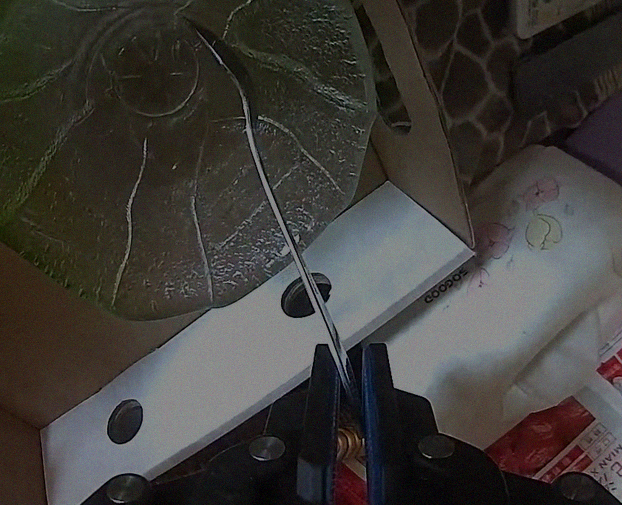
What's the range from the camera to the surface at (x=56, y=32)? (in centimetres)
7.9 cm

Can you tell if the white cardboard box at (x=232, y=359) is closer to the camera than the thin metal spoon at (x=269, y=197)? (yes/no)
no

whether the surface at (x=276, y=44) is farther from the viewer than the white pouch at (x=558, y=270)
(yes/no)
no

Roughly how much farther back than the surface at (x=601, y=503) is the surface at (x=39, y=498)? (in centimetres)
12.7 cm

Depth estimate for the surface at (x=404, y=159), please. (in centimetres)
19.3 cm

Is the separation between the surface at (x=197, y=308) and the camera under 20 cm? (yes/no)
yes

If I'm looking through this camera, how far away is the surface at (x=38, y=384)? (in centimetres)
20.6 cm

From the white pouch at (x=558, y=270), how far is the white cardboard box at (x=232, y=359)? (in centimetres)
15.8 cm

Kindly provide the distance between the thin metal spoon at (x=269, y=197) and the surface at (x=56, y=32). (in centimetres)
7.3 cm

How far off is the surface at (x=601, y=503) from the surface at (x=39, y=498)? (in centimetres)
24.5 cm

